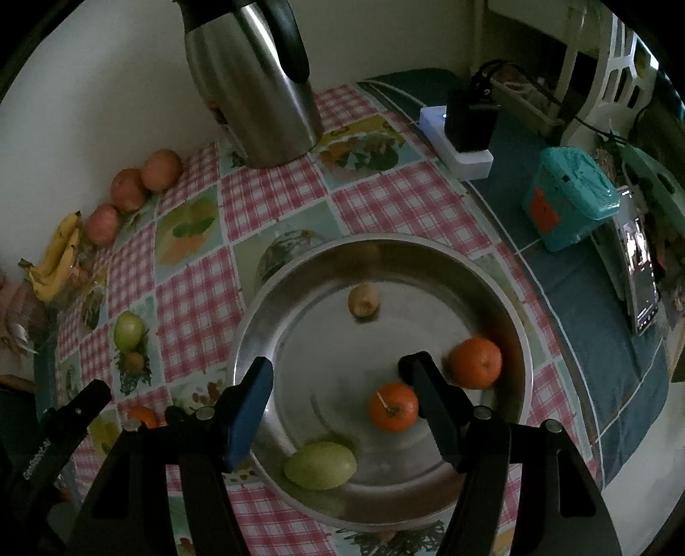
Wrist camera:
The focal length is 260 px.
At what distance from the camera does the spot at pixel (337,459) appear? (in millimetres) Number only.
157
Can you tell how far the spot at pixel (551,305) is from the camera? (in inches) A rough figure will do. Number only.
7
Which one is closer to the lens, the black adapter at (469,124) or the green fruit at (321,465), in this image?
green fruit
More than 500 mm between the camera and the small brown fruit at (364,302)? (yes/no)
no
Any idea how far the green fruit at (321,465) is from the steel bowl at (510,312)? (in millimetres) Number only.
175
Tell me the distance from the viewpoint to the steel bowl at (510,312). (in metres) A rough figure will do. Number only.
0.17
